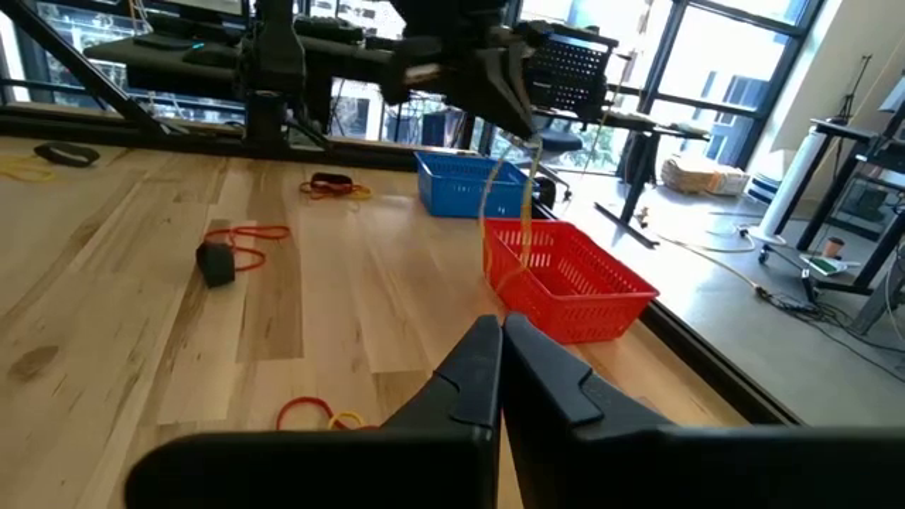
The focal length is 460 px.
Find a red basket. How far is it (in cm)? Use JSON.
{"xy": [574, 283], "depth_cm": 48.1}
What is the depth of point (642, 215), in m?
3.623
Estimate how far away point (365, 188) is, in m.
0.632
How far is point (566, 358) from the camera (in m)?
0.079
